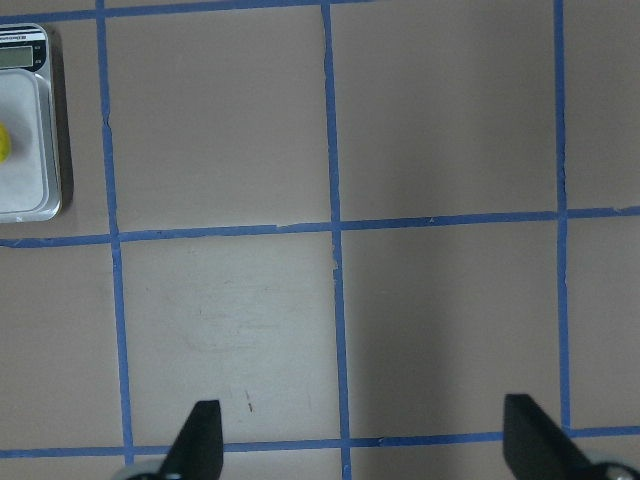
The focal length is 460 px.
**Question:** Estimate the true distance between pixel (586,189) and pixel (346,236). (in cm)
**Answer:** about 25.9 cm

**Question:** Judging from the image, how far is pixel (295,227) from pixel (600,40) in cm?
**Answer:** about 37.5 cm

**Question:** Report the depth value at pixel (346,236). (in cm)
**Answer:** about 49.7 cm

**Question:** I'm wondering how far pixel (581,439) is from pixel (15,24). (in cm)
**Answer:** about 74.1 cm

